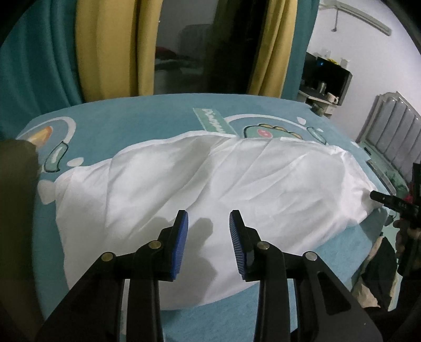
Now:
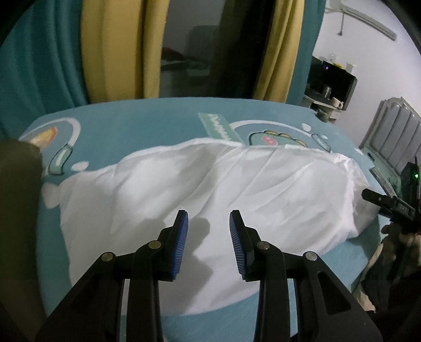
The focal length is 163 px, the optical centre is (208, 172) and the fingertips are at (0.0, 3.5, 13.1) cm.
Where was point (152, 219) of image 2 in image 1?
[147, 211]
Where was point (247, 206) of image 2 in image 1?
[242, 195]
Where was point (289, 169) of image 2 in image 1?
[284, 159]
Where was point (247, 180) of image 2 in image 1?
[241, 170]
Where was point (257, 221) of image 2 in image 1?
[253, 210]
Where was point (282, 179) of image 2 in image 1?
[277, 169]
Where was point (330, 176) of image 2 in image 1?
[326, 166]
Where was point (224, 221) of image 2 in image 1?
[219, 213]
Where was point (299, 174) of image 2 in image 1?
[295, 163]
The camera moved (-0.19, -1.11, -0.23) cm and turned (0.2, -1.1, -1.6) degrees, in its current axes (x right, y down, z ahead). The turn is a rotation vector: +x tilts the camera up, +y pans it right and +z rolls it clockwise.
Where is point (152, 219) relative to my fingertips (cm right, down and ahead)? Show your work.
Same point in image 1: (147, 211)
Lens distortion: small
With the camera's turn undone = (147, 211) rotated by (-0.2, 1.1, 1.6) degrees = (149, 210)
Parallax in y = 210 − 219 = -9 px, too small to triangulate
Depth ≈ 16.7 cm
Right of the camera ≈ -6.2 cm
Down from the camera ≈ 5.2 cm
Offset = (right, down, depth) − fingertips = (-6.2, 5.2, 16.7) − (0.0, 3.5, 13.1) = (-6.2, 1.7, 3.6) cm
Between the fingers? no
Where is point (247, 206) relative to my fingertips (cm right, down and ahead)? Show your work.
Same point in image 1: (242, 195)
Lens distortion: small
With the camera's turn undone = (242, 195) rotated by (-0.2, 1.1, 1.6) degrees = (245, 197)
Parallax in y = 197 − 206 = -9 px, too small to triangulate
Depth ≈ 17.0 cm
Right of the camera ≈ 4.2 cm
Down from the camera ≈ 3.7 cm
Offset = (right, down, depth) − fingertips = (4.2, 3.7, 17.0) − (0.0, 3.5, 13.1) = (4.2, 0.2, 3.9) cm
Between the fingers? no
